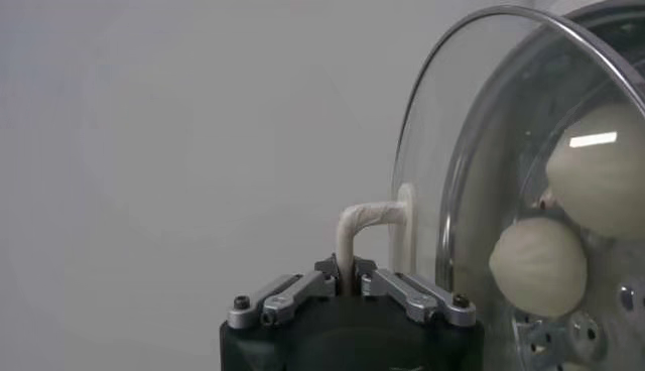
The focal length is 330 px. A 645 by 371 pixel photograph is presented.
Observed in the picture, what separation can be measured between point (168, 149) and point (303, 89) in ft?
0.807

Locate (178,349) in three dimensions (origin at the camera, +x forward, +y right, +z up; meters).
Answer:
(0.537, -0.237, -0.265)

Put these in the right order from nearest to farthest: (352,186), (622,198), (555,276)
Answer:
1. (622,198)
2. (555,276)
3. (352,186)

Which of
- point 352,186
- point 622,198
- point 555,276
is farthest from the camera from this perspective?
point 352,186

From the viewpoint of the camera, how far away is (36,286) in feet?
1.795

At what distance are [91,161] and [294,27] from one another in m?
0.408

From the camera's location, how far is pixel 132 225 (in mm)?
548

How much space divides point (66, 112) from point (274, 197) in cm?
38.1

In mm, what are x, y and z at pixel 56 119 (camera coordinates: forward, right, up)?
(552, -450, 113)

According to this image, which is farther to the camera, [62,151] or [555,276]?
[62,151]

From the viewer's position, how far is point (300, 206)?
538 mm

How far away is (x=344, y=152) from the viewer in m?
0.539

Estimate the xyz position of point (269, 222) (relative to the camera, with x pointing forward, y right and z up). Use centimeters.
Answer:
(54.0, -8.9, -5.7)

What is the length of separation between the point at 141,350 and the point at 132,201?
0.246 metres

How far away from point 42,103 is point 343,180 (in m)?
0.521

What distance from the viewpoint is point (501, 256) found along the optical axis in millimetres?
260

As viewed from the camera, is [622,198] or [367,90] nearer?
[622,198]

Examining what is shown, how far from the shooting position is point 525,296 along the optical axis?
0.242m

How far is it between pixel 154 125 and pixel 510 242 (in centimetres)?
54.0

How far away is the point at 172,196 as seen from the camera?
548mm

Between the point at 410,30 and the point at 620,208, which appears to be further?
the point at 410,30

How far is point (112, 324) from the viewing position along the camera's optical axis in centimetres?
54.3

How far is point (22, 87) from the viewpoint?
1.809 feet
